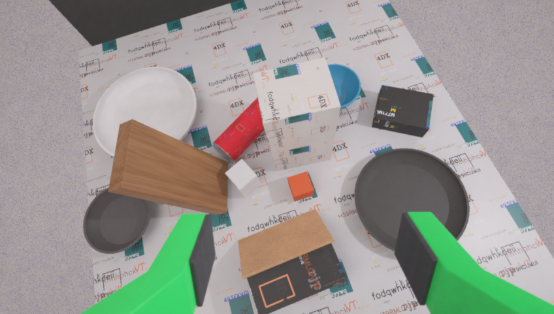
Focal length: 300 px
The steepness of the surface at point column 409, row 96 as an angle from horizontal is 0°.
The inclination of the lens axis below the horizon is 68°.
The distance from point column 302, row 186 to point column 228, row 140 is 6.1 in.
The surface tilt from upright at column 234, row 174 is 90°.
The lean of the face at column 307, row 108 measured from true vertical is 90°.
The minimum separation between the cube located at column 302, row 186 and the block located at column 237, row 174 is 1.9 in.
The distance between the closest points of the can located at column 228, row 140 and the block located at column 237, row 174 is 0.8 in.
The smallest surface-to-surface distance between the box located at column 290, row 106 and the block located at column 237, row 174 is 1.5 in.
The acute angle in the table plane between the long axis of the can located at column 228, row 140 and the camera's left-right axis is 49°.
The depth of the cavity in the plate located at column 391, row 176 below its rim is 0.7 in.
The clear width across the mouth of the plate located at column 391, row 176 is 6.9 in.
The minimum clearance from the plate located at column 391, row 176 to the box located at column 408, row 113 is 1.5 in.
